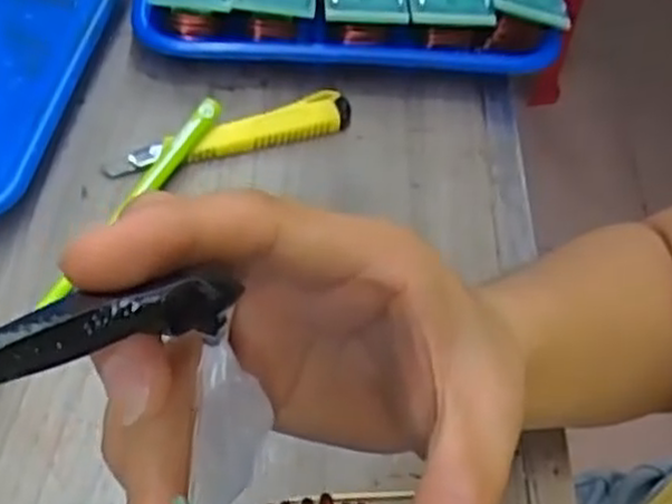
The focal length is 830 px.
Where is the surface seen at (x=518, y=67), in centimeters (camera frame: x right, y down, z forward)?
(10.2, -10.6, 49.1)

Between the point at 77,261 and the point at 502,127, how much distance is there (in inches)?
15.94

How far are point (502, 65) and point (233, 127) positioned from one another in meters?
0.158

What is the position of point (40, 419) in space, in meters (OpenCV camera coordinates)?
(-0.126, 0.072, 0.342)

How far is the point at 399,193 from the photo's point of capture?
45.2 cm

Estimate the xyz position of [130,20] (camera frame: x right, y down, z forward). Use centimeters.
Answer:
(-12.4, -14.0, 48.5)

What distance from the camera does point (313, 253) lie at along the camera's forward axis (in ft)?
0.530

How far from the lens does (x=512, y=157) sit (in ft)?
1.594

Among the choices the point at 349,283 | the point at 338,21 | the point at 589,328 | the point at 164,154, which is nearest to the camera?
the point at 349,283

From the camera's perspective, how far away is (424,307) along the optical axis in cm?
17.8

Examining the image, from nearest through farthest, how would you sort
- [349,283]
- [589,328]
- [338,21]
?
[349,283] → [589,328] → [338,21]

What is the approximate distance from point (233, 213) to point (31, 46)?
0.382 metres

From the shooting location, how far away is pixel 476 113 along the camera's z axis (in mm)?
503

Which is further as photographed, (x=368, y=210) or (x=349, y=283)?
(x=368, y=210)

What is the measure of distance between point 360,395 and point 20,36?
0.367 meters

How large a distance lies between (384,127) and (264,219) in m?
0.337

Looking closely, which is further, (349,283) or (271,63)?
(271,63)

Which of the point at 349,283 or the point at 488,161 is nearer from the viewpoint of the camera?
the point at 349,283

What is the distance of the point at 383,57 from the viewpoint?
47.7cm

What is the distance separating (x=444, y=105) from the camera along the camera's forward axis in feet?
1.655

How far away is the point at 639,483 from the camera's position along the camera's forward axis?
0.499 meters

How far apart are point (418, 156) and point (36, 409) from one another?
24.7cm

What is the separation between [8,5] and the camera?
0.489 m
